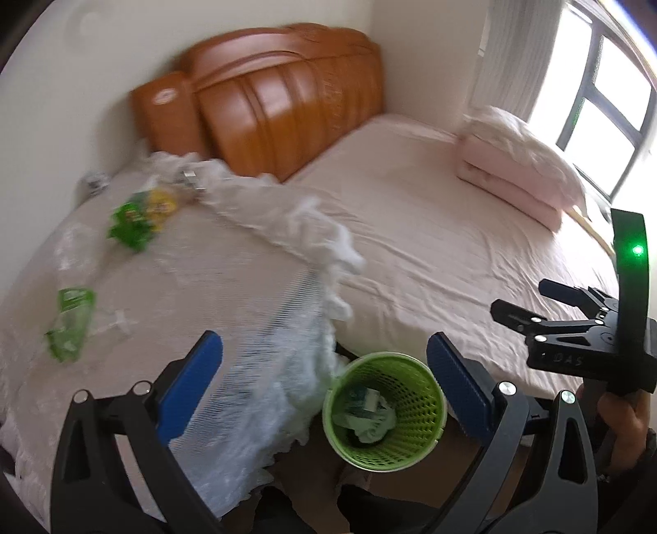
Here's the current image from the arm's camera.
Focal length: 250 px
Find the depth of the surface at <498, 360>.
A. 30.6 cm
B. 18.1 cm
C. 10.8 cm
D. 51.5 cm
D.
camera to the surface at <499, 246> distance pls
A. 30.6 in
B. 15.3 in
A.
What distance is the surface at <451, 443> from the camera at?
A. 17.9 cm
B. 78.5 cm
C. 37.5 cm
B.
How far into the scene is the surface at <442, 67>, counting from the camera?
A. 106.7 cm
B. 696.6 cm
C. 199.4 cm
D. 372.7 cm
A.
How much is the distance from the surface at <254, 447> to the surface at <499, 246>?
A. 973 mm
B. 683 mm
A.
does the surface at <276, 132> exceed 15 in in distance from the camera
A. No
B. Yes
B.
